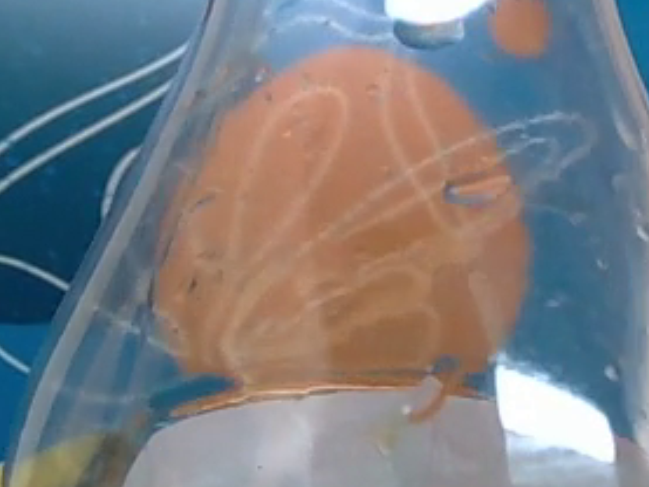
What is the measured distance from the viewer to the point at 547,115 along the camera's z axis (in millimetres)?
71

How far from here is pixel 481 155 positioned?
0.069 meters

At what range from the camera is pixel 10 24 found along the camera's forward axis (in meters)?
0.338

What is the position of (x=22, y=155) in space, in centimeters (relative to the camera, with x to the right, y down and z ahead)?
(-11.0, -3.3, 34.3)

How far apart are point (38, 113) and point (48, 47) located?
2.5 cm

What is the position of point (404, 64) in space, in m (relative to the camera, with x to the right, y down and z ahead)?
(0.006, -0.014, 0.070)

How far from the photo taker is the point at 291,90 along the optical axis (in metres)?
0.071

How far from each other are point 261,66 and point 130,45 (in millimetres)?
291

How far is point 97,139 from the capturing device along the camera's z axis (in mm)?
349

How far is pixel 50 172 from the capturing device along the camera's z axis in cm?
34.6

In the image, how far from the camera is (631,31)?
39.8 centimetres

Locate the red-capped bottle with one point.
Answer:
(408, 289)

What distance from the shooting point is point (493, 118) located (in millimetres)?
70
